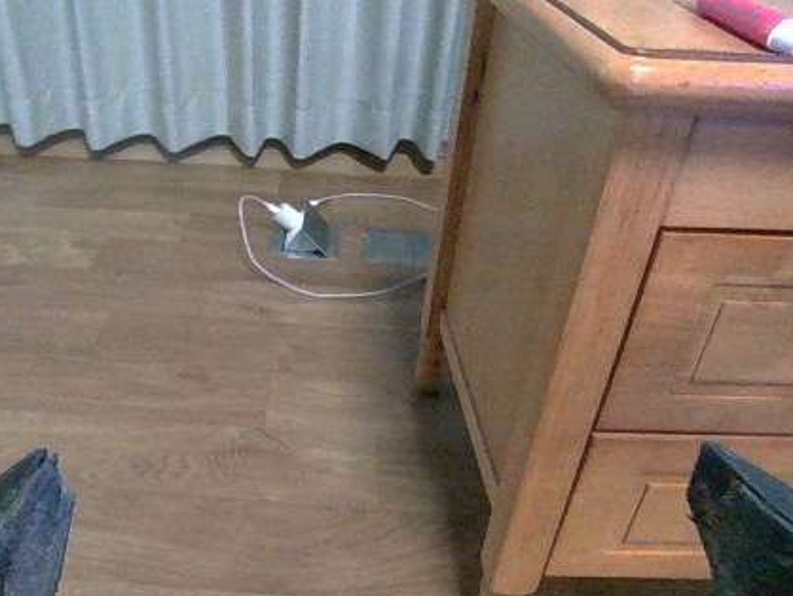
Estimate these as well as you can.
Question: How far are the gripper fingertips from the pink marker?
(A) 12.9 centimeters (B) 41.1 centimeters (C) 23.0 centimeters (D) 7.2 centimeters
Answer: B

